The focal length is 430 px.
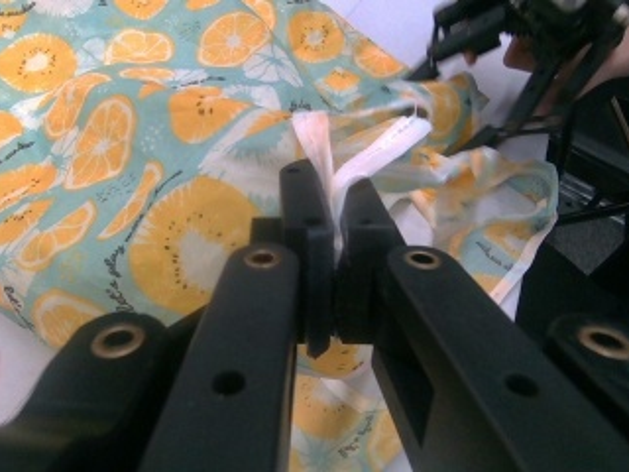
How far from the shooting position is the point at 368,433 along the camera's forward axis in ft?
0.637

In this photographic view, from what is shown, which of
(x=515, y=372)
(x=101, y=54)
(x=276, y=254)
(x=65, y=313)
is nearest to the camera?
(x=515, y=372)

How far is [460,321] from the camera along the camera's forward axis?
6.6cm

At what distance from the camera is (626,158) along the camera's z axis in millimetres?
714

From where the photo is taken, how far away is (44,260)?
0.168 m

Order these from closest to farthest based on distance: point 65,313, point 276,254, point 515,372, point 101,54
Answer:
point 515,372 < point 276,254 < point 65,313 < point 101,54

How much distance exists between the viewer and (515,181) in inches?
11.28

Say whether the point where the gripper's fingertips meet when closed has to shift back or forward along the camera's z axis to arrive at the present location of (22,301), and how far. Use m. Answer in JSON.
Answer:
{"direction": "forward", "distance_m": 0.060}

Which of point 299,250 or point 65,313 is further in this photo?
point 65,313

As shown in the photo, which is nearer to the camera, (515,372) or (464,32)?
(515,372)

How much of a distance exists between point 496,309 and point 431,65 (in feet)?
0.940

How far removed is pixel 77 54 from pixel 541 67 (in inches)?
11.42

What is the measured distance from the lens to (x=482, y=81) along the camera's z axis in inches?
14.92

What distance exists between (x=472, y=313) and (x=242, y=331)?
0.036 metres

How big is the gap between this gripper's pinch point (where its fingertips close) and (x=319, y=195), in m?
0.006

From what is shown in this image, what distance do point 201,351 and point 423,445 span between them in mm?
39

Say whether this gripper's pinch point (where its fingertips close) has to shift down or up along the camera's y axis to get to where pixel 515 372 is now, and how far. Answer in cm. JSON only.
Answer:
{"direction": "down", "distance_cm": 2.2}

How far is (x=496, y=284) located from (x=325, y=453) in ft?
0.433

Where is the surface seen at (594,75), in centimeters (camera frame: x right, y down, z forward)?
(17.9, -10.3, 28.3)

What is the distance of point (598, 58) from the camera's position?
261 mm

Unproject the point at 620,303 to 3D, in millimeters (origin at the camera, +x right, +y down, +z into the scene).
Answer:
(281, 63, 408)

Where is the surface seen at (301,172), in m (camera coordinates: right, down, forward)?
(-0.004, -0.018, 0.123)

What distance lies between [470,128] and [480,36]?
0.061 m

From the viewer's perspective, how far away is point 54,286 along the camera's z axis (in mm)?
165

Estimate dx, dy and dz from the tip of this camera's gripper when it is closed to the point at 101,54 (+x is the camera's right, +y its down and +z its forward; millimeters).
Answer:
(-136, -113, 158)

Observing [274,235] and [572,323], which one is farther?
[274,235]

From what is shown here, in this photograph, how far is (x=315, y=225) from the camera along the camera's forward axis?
9.2cm
